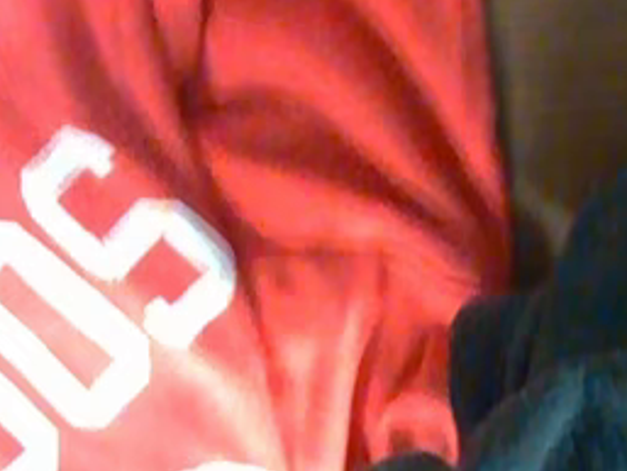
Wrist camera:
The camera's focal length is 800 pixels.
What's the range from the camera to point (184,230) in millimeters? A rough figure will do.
191 mm
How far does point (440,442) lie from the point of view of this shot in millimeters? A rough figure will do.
194 mm
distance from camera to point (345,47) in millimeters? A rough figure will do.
181 mm
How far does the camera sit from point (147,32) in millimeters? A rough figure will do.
180 mm
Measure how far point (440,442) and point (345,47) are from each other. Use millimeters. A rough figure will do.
97 mm
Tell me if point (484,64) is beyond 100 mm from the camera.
yep
